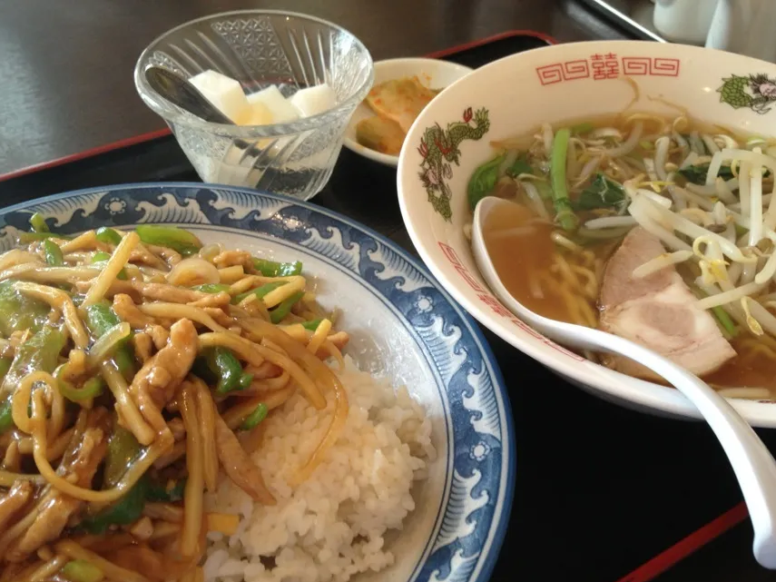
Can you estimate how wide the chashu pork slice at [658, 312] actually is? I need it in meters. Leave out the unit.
0.054
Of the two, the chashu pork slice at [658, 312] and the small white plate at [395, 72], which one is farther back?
small white plate
